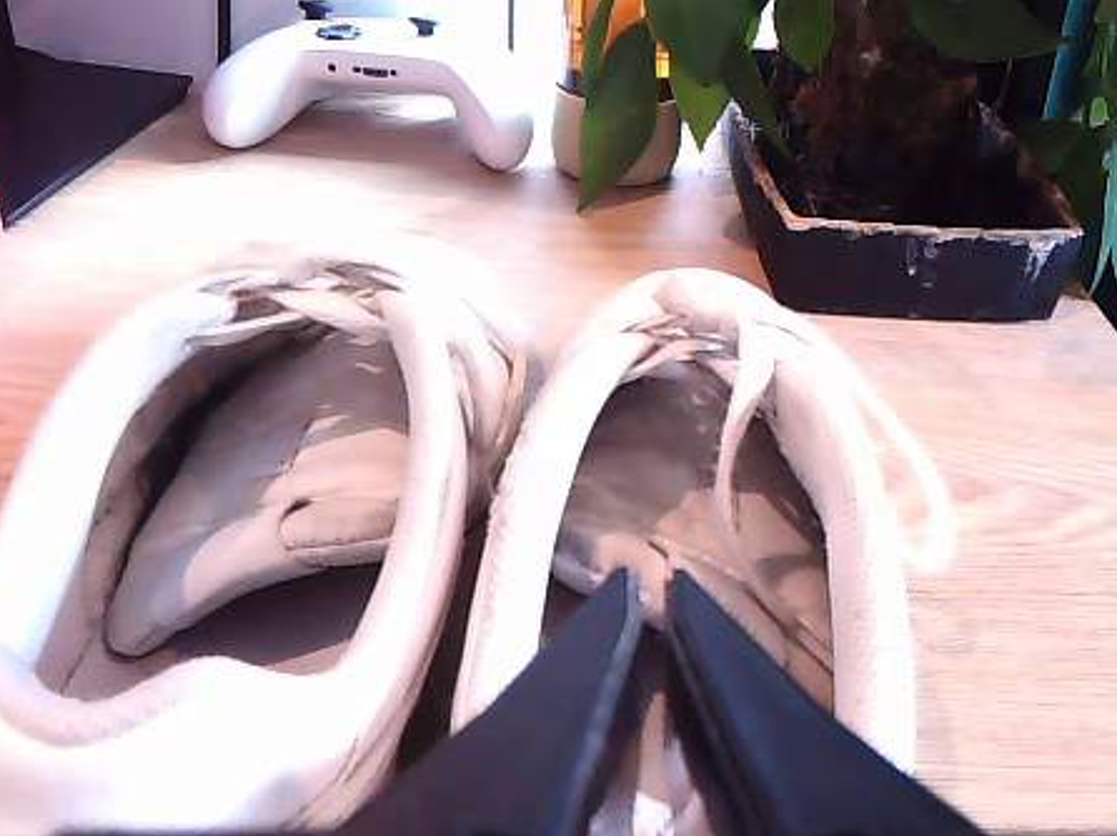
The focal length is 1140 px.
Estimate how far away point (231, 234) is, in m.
0.490
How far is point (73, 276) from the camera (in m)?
0.452
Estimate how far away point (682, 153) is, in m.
0.591
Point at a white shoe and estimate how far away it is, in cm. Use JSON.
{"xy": [269, 431], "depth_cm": 26.5}
